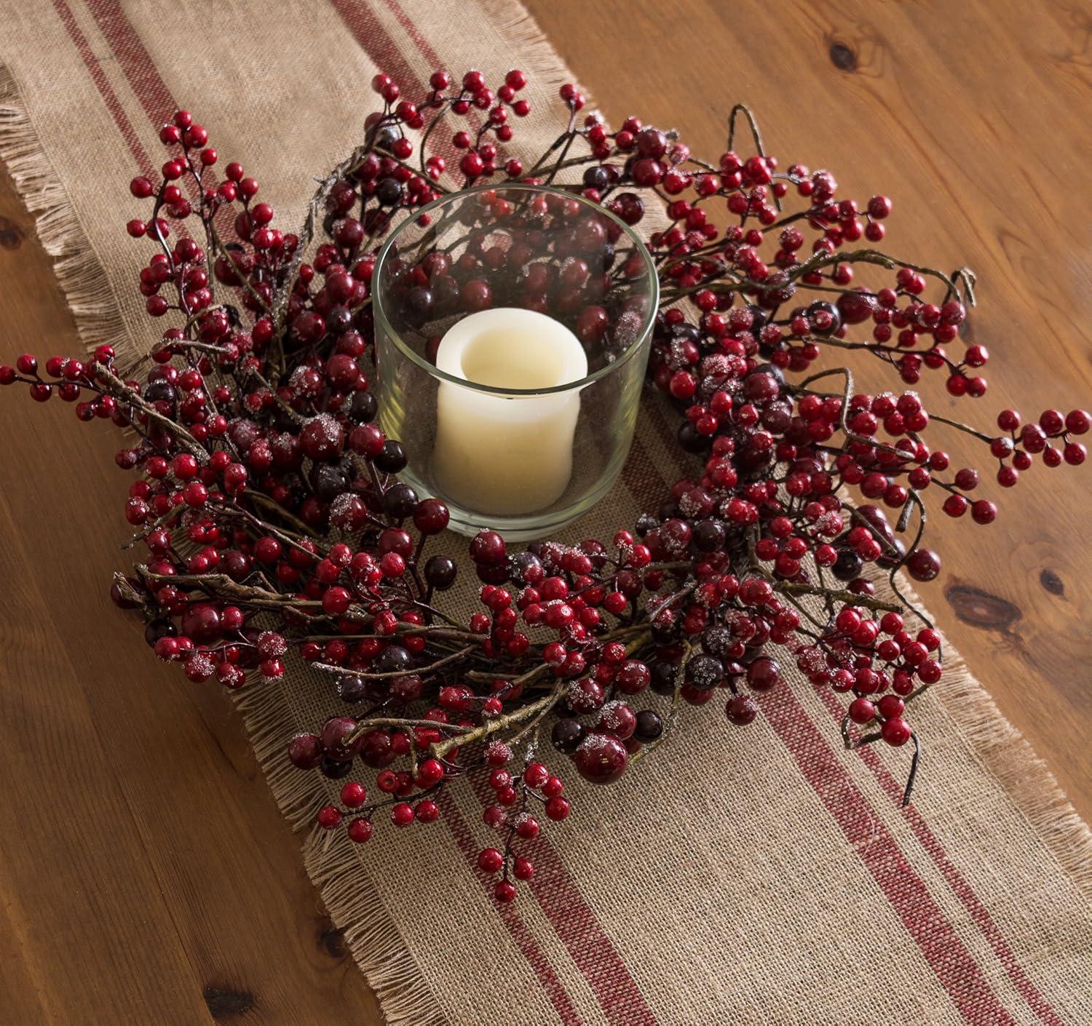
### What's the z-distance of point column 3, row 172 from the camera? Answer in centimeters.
Its depth is about 99.2 centimeters.

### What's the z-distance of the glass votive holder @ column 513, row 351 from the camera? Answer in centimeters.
Its depth is about 85.9 centimeters.

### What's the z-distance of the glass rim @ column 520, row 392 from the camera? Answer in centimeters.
Its depth is about 79.1 centimeters.

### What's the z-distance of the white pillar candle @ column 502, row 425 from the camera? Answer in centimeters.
Its depth is about 81.7 centimeters.

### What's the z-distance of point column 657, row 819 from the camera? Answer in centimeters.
Its depth is about 82.2 centimeters.

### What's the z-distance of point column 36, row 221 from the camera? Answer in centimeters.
Its depth is about 97.1 centimeters.

